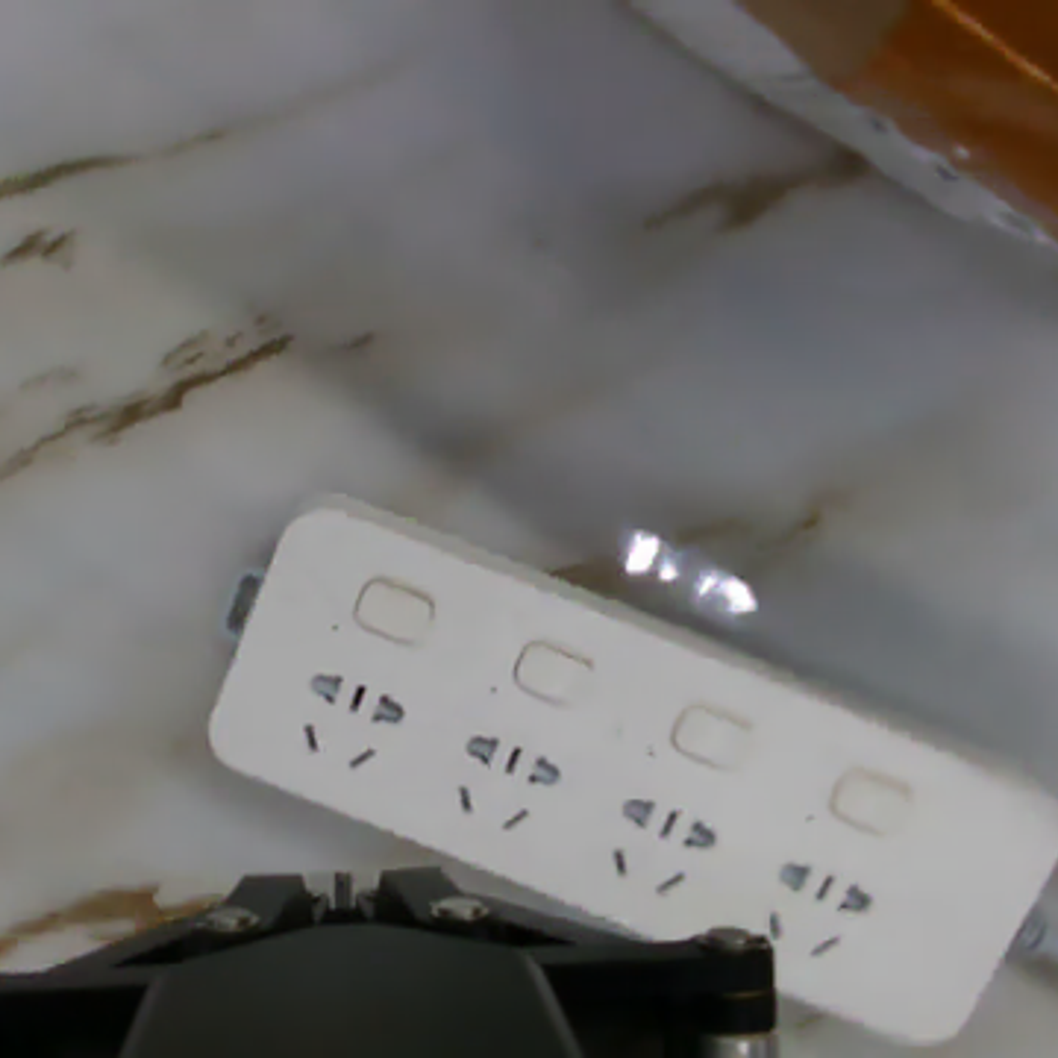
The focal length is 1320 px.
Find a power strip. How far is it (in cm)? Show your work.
Pixel: (468, 703)
Endpoints: (251, 616), (1016, 926)
Size in the image = √((1016 - 251)² + (926 - 616)²) = 825 px
Actual size ≈ 20.7 cm
Distance = focal length · actual size / size in the image = 1320 · 20.7 / 825 = 33.1 cm
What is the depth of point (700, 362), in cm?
33.8
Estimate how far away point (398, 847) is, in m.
0.370
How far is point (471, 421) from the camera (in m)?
0.344
